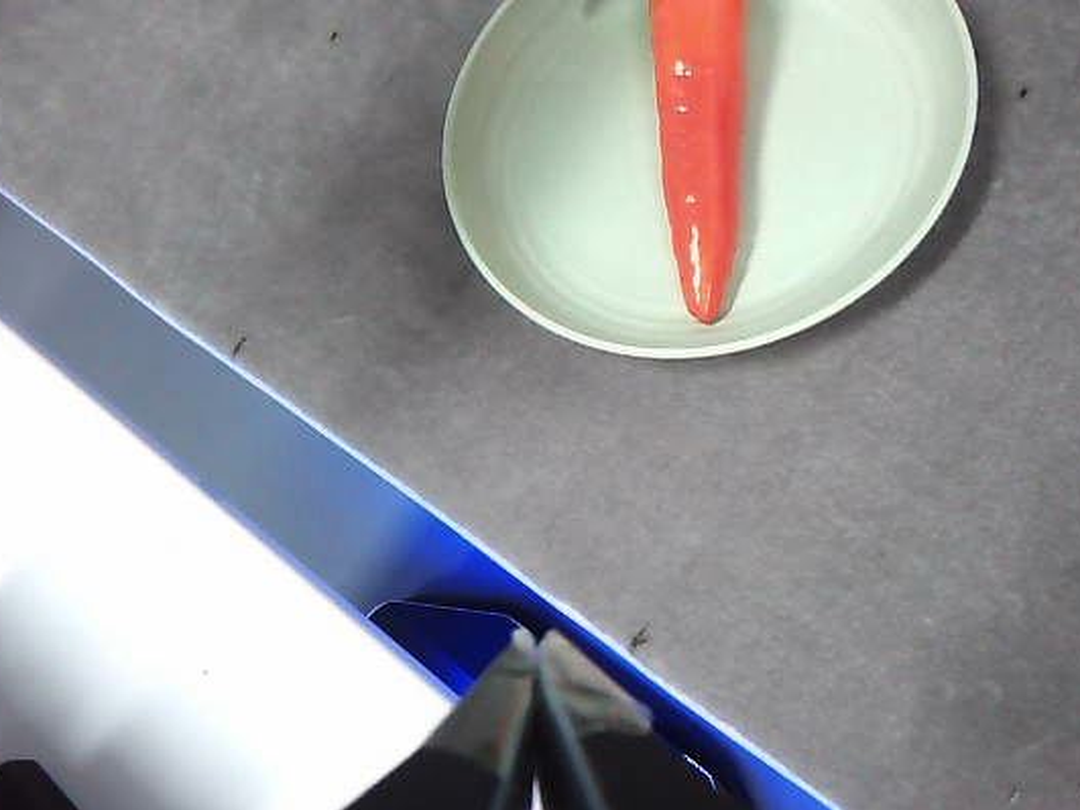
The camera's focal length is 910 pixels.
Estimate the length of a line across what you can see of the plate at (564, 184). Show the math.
Physical span ≈ 19.1 cm
Opposite edges: (444, 179), (956, 179)
Span in the image = 956 − 444 = 512 px
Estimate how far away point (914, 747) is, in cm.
29.8
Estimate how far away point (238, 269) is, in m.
0.416
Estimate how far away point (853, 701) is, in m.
0.306
